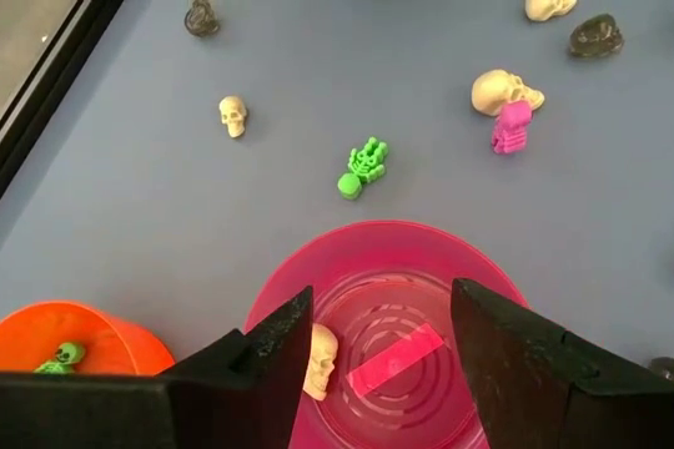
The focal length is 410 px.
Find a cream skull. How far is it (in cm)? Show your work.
Pixel: (499, 89)
Endpoints: (472, 96), (527, 87)
Apparent size = sqrt((527 - 472)**2 + (96 - 87)**2) = 56 px
Physical size ~ 2.6 cm
Depth = focal length * physical size / apparent size = 410 * 2.6 / 56 = 19.0 cm
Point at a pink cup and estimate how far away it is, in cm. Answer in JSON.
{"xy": [372, 248], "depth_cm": 18.6}
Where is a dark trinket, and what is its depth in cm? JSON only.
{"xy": [597, 39], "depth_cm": 19.6}
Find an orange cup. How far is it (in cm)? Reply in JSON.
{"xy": [130, 353], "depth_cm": 18.2}
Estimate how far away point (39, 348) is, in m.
0.22
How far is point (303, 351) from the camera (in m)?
0.09
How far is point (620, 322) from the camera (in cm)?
17.5
